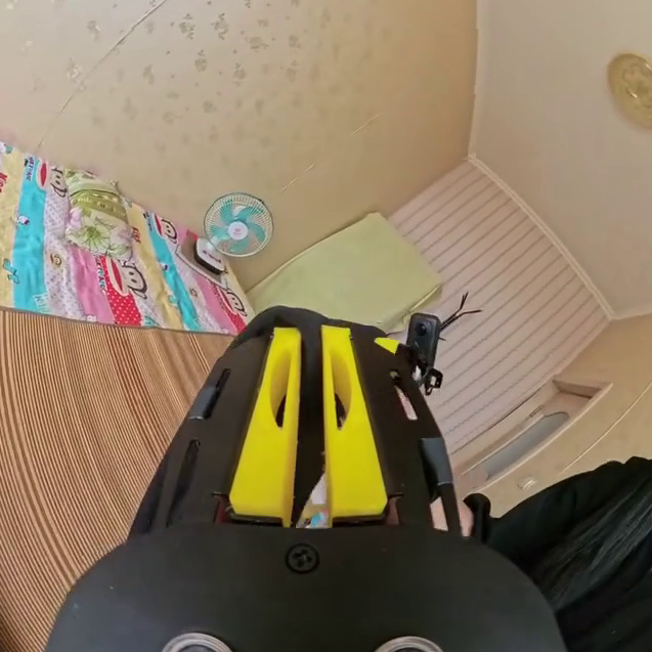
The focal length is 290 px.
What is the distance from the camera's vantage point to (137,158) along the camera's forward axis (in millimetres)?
1010

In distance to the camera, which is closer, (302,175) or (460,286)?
(302,175)

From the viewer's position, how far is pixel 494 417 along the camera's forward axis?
2376 millimetres

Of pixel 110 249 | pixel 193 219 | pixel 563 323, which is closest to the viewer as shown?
pixel 110 249

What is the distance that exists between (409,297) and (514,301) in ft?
3.546

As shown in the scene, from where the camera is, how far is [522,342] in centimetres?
235.5

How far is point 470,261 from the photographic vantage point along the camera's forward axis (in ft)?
8.314

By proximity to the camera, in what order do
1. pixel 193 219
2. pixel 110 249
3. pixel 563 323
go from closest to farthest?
1. pixel 110 249
2. pixel 193 219
3. pixel 563 323

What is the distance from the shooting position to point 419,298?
236.6cm

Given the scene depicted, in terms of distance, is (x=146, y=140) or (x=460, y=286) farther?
(x=460, y=286)

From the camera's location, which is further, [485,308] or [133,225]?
[485,308]

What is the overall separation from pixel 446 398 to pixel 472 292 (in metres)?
1.023

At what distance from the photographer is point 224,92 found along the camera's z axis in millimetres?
1011

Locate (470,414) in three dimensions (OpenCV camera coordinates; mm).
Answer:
(1362, 816, 2434)

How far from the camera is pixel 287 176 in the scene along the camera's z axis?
1671 millimetres

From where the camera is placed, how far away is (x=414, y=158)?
2155 mm

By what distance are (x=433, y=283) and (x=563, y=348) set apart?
1.489 meters

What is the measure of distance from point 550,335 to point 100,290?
3260 mm

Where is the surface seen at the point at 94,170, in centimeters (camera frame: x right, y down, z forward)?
(-100.9, -69.5, 90.4)

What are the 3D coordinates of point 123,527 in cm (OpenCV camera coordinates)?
(-41.3, 40.9, 40.6)

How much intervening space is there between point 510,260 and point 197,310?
8.932 ft

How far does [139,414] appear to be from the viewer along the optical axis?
0.635 meters

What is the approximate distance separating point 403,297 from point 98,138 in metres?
2.300
